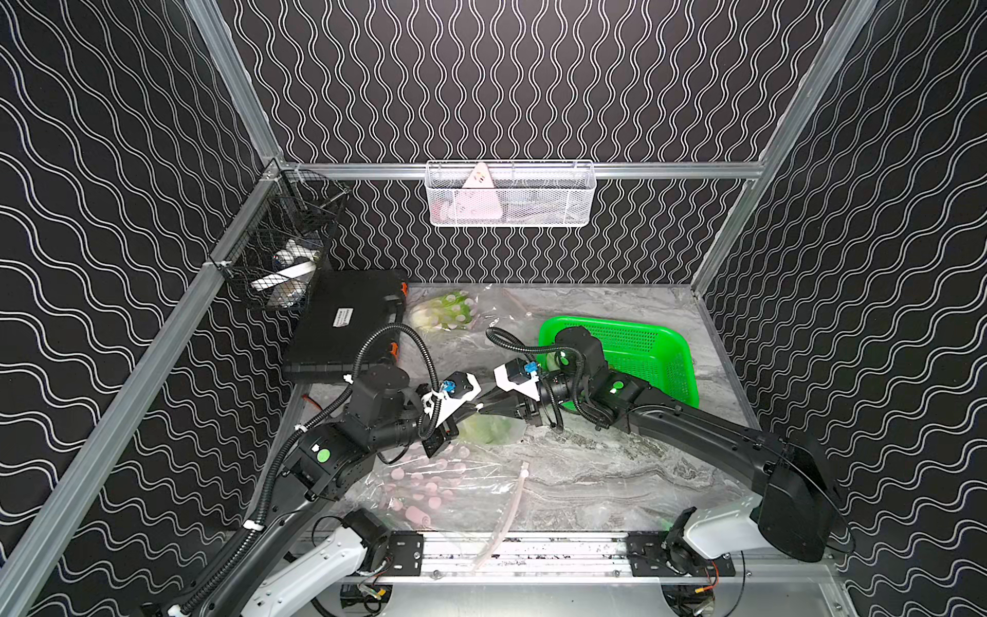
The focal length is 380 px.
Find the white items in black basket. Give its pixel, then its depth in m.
(294, 266), 0.765 m
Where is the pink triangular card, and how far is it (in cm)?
(478, 198), 88.2 cm
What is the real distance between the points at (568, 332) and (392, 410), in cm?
29.1
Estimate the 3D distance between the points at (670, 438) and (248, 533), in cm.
52.8
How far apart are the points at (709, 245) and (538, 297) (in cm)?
53.1
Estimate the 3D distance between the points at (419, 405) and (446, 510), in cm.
35.8
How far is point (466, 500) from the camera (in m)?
0.83
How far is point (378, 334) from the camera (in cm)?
48.8
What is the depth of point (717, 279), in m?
1.19
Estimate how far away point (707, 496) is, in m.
0.83
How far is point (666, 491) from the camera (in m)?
0.84
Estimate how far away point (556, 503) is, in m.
0.83
